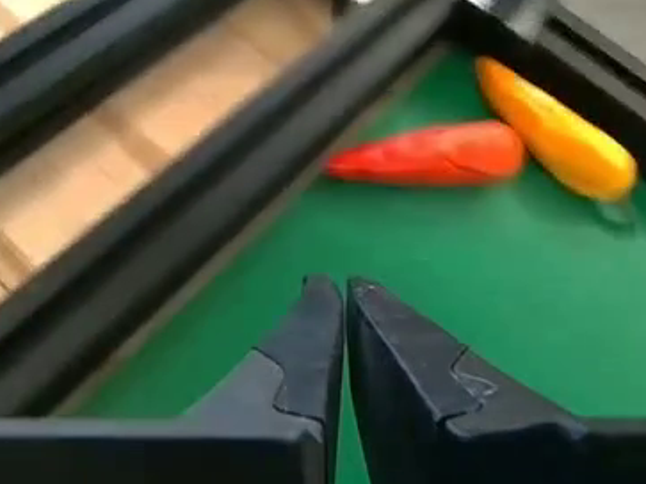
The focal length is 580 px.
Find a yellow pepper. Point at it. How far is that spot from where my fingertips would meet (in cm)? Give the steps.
Where the fingertips would meet: pixel (345, 300), depth ≈ 11.0 cm
Yellow pepper: pixel (573, 148), depth ≈ 16.2 cm
Ahead = object depth − fingertip depth = 16.2 − 11.0 = 5.2 cm
Right of the fingertips ≈ 6.9 cm
Down from the fingertips ≈ -3.3 cm
Total distance = √(ahead² + right² + down²) = √(5.2² + 6.9² + (-3.3)²) = 9.2 cm
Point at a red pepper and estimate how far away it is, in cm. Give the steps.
Pixel: (470, 152)
Edge pixels: (329, 160), (523, 150)
Size in the image = √((523 − 329)² + (160 − 150)²) = 194 px
Physical size ≈ 5.5 cm
Depth = focal length × physical size ÷ size in the image = 580 × 5.5 ÷ 194 = 16.4 cm
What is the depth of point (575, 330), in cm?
15.3
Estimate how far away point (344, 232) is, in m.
0.155
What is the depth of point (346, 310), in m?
0.094
